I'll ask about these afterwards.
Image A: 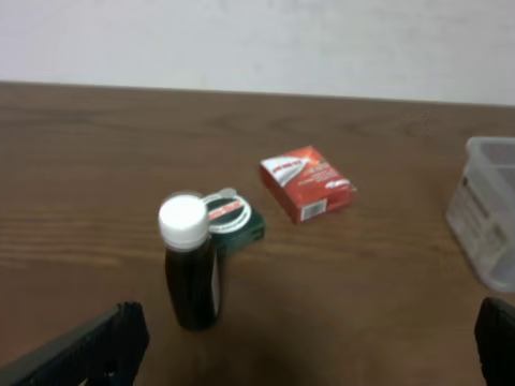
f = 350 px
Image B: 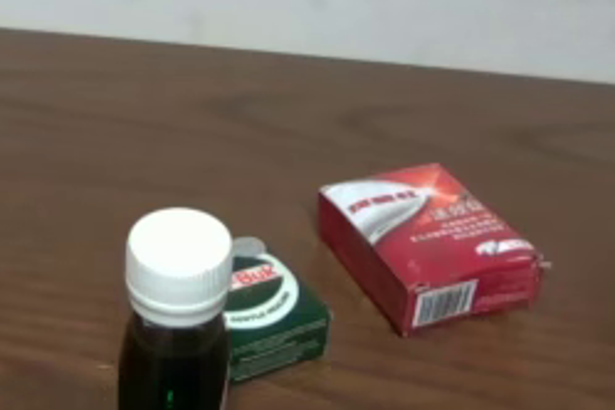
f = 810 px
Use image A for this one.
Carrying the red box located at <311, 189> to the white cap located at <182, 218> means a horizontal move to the left in the frame.
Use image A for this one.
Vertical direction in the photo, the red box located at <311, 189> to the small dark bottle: down.
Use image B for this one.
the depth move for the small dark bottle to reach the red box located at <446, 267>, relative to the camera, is farther
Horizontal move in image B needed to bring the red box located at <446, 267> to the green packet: left.
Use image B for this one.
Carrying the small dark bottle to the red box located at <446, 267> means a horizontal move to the right in the frame.
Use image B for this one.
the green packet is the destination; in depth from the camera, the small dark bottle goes farther
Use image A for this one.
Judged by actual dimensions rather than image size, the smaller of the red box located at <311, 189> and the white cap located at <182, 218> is the white cap.
